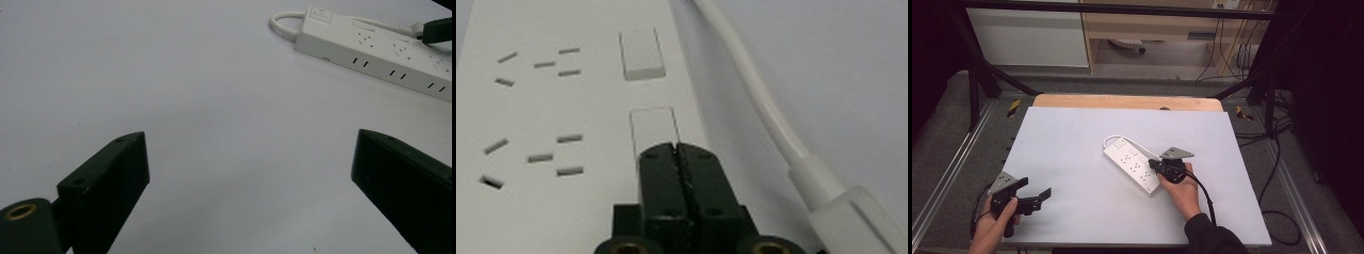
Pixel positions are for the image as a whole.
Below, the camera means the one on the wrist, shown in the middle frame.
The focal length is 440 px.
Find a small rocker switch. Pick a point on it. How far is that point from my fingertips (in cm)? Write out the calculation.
Where the fingertips would meet: at (671, 178), depth ≈ 11.2 cm
Small rocker switch: at (650, 126), depth ≈ 13.6 cm
Forward = object depth - fingertip depth = 13.6 - 11.2 = 2.4 cm
Right of the fingertips ≈ -0.5 cm
Down from the fingertips ≈ -1.5 cm
Straight-line distance = √(forward² + right² + down²) = √(2.4² + (-0.5)² + (-1.5)²) = 2.9 cm
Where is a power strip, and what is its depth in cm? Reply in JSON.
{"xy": [533, 162], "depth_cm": 13.1}
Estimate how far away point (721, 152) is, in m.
0.159
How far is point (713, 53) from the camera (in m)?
0.194
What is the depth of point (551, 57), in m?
0.162
